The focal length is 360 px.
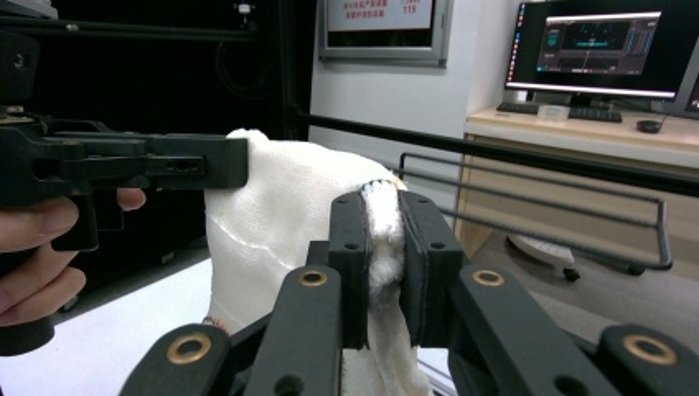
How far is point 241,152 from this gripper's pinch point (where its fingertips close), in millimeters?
85

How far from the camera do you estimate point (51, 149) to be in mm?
130

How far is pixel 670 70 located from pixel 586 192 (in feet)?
1.813

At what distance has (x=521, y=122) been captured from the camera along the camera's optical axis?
1.263 m

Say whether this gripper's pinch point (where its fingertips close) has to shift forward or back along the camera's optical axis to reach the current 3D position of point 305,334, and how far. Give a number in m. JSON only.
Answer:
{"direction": "back", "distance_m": 0.058}

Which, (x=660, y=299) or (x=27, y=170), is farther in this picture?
(x=660, y=299)

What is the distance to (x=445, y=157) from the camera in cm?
146.1

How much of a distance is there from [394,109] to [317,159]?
1.446 metres

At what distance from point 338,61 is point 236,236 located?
161.1cm

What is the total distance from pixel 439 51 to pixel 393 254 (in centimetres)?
140.8

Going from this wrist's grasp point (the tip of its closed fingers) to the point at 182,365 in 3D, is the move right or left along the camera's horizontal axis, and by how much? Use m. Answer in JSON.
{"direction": "left", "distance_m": 0.032}

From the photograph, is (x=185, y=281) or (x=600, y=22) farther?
(x=600, y=22)

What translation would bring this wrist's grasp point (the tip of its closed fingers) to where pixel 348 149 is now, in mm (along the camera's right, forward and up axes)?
(-10, 1648, 243)

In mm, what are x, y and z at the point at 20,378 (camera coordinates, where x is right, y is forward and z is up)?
(-370, 403, -204)

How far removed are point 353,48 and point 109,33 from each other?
90.4cm

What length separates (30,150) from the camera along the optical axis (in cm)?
12.8

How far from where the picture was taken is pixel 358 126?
1.324 meters

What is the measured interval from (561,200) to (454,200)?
395 mm

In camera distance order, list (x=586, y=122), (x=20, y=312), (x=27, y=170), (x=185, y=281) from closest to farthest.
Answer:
(x=27, y=170) < (x=20, y=312) < (x=185, y=281) < (x=586, y=122)

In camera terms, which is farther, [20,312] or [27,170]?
[20,312]

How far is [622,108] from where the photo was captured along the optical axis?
1493 mm

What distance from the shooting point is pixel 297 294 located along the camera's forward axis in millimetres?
64

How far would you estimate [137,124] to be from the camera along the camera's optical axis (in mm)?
1256

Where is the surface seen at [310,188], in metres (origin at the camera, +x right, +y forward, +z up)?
(-0.015, 0.144, 0.004)

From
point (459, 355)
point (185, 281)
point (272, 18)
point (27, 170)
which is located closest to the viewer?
point (459, 355)

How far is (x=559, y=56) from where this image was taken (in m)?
1.472

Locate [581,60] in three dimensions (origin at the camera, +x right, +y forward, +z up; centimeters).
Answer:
(93.5, 143.0, 55.3)
